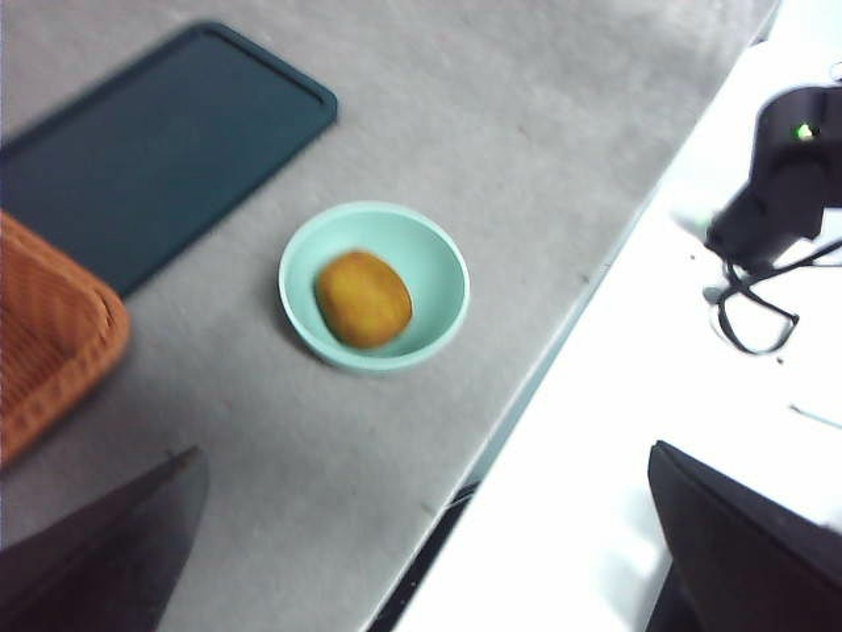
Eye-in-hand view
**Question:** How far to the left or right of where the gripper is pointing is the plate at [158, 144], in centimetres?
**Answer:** 21.3 cm left.

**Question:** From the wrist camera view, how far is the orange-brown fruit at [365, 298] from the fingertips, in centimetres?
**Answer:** About 27.0 cm straight-line.

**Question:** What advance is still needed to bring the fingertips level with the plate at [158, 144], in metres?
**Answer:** 0.381 m or so.

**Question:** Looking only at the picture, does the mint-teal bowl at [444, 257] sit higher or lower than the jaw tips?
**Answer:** The mint-teal bowl at [444, 257] is higher in the picture.

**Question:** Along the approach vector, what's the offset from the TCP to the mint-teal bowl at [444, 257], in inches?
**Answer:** Approx. 11.8 in.

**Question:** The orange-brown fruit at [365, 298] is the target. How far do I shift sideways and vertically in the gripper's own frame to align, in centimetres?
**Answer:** Move 4.4 cm left and 5.3 cm down.

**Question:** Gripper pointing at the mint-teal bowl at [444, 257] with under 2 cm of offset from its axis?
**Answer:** No

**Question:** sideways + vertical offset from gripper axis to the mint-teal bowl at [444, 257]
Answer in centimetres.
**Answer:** Move the gripper 0.8 cm right and 3.6 cm down.

